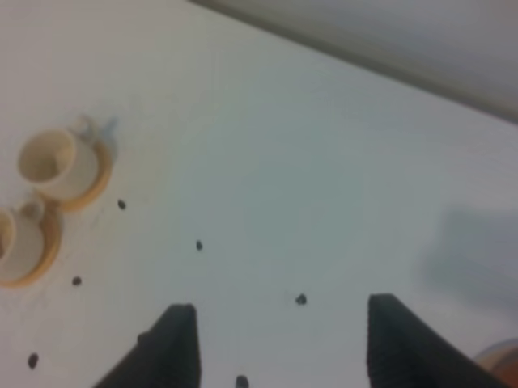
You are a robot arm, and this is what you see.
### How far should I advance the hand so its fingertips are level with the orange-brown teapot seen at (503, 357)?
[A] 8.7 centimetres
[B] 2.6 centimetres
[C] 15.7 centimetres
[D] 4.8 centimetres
[C] 15.7 centimetres

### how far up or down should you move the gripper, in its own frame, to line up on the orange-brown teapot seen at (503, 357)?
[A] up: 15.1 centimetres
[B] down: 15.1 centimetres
[B] down: 15.1 centimetres

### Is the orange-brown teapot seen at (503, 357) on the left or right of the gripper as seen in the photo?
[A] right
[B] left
[A] right

